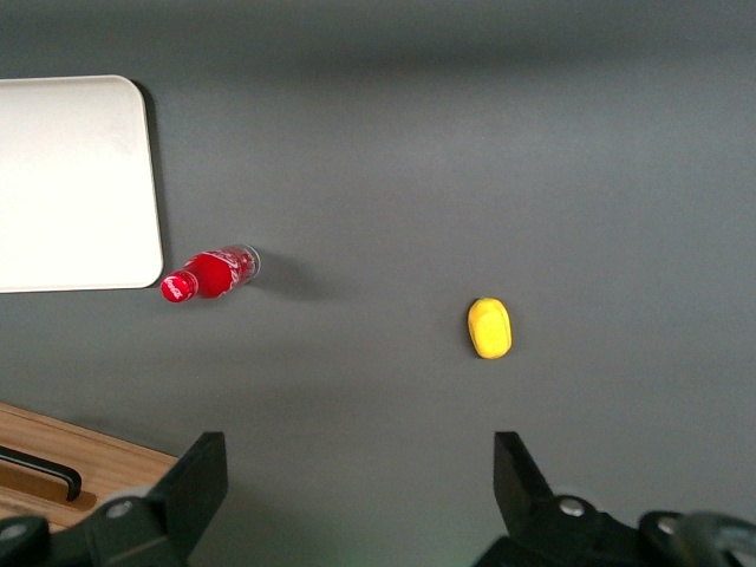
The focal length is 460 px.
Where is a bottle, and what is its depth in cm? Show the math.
Location: (214, 272)
Edge pixels: (199, 253), (221, 294)
Apparent size = √((221 − 199)² + (294 − 253)²) = 47 px
Real size ≈ 5.0 cm
Depth = focal length × real size / apparent size = 460 × 5.0 / 47 = 48.9 cm
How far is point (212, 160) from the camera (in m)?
0.579
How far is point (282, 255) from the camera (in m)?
0.599
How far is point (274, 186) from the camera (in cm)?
58.4
